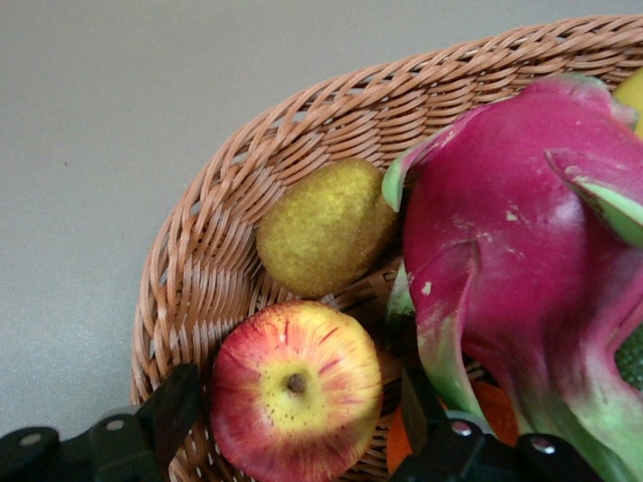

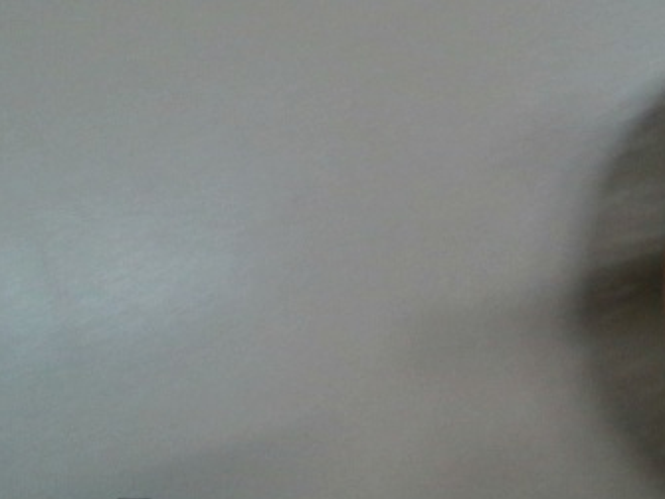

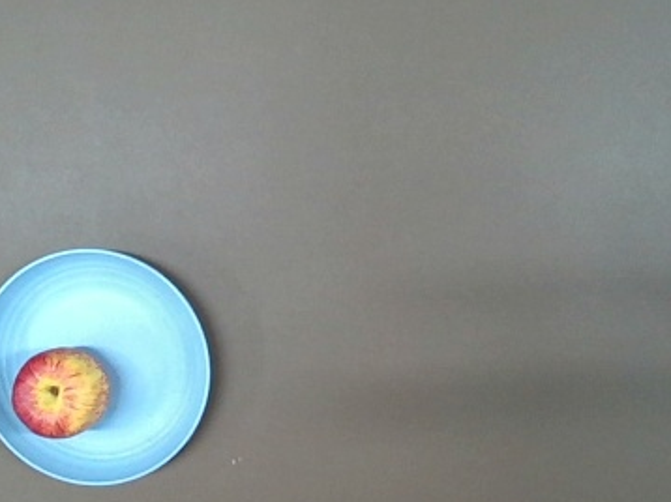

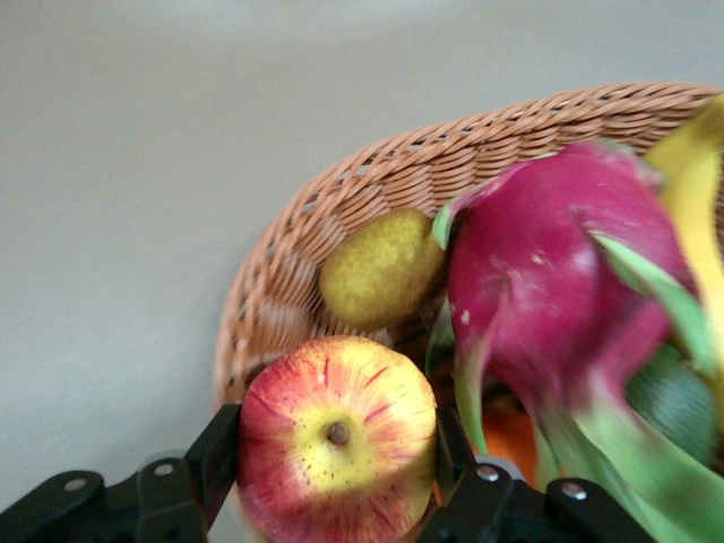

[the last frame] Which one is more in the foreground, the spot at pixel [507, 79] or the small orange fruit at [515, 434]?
Closer: the small orange fruit at [515, 434]
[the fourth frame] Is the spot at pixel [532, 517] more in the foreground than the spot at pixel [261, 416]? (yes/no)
yes
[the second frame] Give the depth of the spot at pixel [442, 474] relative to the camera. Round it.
Looks like 36 cm.
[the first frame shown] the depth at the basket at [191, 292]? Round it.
Somewhere near 16 cm.
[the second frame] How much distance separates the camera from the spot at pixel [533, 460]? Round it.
It's roughly 35 cm from the lens.
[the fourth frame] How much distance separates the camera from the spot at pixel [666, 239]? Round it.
Estimated at 17 cm.
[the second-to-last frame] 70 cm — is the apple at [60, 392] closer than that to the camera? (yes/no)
yes
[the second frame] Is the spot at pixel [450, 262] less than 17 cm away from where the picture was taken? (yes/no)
no
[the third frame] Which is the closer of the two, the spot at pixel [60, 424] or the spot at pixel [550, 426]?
The closer one is the spot at pixel [60, 424].
